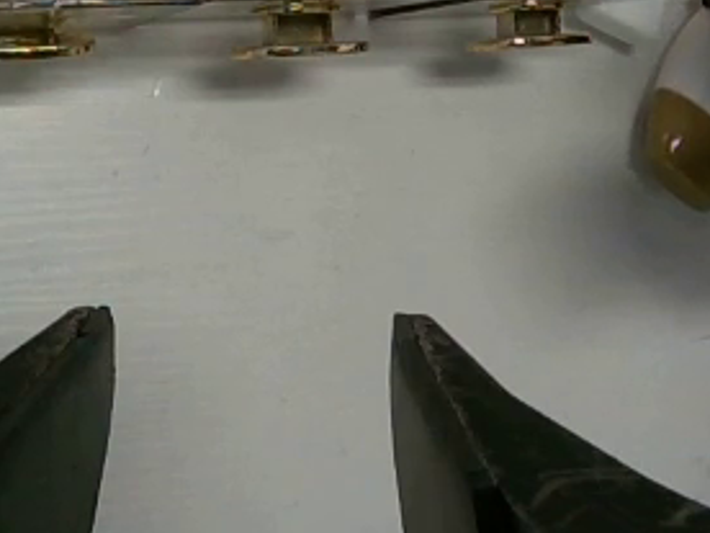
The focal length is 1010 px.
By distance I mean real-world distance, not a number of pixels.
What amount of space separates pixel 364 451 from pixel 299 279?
66 millimetres

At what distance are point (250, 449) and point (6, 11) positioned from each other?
0.551 ft

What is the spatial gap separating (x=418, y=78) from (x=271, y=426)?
0.414ft

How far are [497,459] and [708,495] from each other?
38.0cm

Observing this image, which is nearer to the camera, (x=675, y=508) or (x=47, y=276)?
(x=675, y=508)

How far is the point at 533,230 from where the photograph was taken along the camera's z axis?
0.375 metres

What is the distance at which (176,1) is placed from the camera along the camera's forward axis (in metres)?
0.231

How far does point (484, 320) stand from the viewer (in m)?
0.369

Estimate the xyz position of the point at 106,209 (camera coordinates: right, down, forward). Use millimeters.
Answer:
(-74, -17, 296)

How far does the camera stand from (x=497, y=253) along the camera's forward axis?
14.51 inches

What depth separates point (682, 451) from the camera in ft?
1.398

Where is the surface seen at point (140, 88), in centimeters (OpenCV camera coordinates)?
(-6.4, -5.3, 29.7)

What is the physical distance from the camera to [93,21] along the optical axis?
0.252 metres

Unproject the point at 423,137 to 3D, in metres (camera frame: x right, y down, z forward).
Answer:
(0.023, -0.044, 0.347)

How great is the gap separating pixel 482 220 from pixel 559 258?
3.9 cm

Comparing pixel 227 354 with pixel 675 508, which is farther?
pixel 227 354

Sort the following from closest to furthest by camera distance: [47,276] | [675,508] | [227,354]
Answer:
[675,508]
[47,276]
[227,354]

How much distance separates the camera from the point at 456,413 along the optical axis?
102 mm

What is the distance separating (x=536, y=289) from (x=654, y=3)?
0.368 feet

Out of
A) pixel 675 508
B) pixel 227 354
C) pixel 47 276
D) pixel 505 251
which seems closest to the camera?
pixel 675 508

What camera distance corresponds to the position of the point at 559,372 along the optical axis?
0.389 m

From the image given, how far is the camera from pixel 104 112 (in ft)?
0.959
